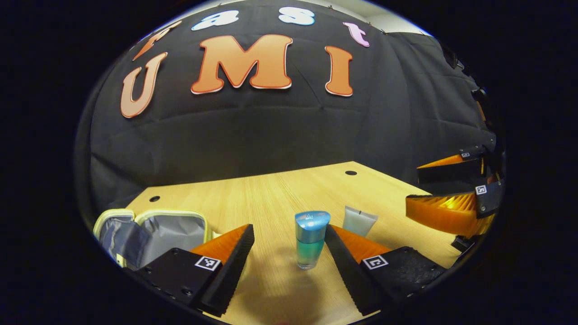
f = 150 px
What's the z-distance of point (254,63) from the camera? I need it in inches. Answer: Around 16.2in.
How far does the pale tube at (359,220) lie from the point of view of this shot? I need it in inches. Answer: About 6.6in.
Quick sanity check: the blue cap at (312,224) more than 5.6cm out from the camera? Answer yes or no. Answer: Yes
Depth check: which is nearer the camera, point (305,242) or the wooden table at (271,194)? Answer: Point (305,242) is in front.
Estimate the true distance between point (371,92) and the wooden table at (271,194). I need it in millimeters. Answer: That's roughly 652mm.
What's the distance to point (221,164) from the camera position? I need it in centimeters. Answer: It's roughly 57.1cm from the lens.
